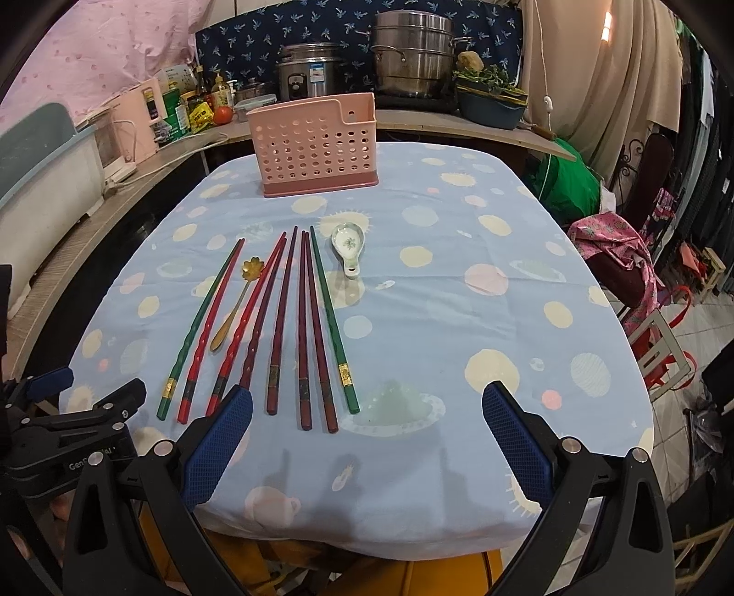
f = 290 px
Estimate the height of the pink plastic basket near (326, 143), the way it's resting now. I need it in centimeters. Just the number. 13.7
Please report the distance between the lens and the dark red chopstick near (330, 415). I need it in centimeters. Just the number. 19.0
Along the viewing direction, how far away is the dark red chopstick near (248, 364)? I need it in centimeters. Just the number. 21.7
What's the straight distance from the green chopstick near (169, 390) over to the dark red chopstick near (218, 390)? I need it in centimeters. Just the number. 5.6
